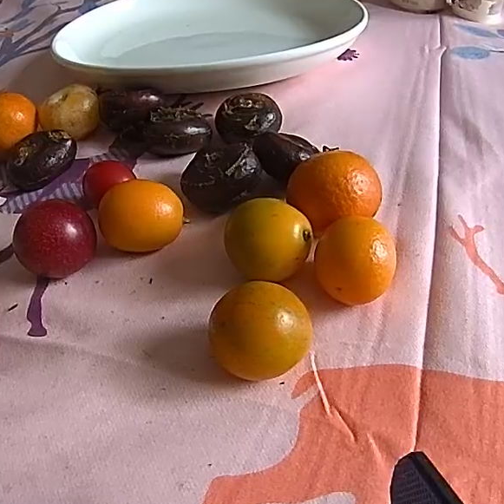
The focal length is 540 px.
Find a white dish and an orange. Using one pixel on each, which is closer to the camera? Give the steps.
White dish: at (198, 36), depth ≈ 43.0 cm
Orange: at (356, 256), depth ≈ 20.1 cm
Depths: 20.1 < 43.0
Closer: orange
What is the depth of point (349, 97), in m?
0.34
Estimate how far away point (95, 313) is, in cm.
23.7
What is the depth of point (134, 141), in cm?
33.3
